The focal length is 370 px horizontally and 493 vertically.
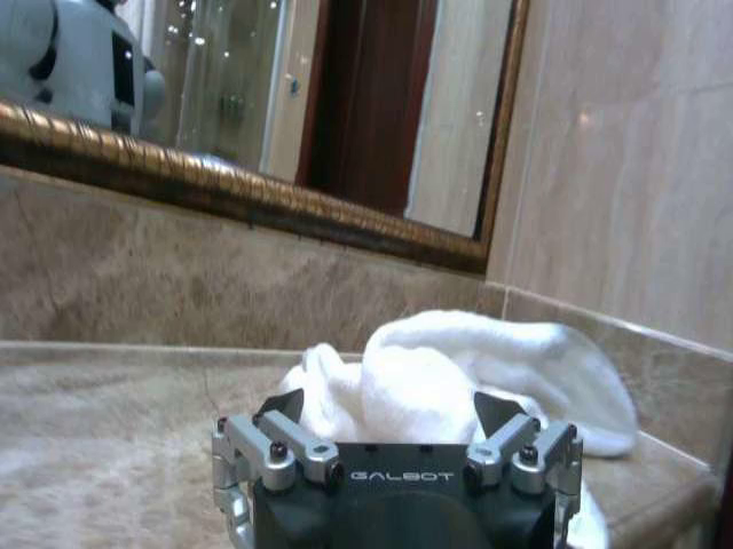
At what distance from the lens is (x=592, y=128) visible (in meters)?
0.66

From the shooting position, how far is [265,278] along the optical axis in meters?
0.46

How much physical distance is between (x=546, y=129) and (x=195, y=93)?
2.098ft

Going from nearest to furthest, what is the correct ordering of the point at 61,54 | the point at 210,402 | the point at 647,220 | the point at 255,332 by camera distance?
the point at 210,402 < the point at 255,332 < the point at 647,220 < the point at 61,54

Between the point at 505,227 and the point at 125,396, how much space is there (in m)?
0.64

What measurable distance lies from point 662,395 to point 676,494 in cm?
17.4

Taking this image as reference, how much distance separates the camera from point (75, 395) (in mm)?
280

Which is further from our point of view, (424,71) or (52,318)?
(424,71)

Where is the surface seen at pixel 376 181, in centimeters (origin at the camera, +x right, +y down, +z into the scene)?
(0.8, -14.1, 70.0)

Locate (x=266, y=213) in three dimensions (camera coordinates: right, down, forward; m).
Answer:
(-0.128, -0.061, 0.449)

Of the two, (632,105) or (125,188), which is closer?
(125,188)

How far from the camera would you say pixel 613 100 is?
63.6 cm

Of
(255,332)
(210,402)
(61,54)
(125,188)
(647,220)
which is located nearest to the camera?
(210,402)

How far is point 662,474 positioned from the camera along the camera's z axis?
41.6cm

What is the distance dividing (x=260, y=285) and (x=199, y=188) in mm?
107

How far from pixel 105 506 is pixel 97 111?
99.6cm

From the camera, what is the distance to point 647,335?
1.774 feet

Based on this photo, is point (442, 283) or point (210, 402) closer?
point (210, 402)

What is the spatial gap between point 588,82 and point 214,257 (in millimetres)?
673

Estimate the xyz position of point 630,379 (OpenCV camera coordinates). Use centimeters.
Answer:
(38.3, 10.9, 55.0)

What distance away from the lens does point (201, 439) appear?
26.4 cm

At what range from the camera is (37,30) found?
2.734 ft

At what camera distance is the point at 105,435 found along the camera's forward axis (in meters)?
0.24
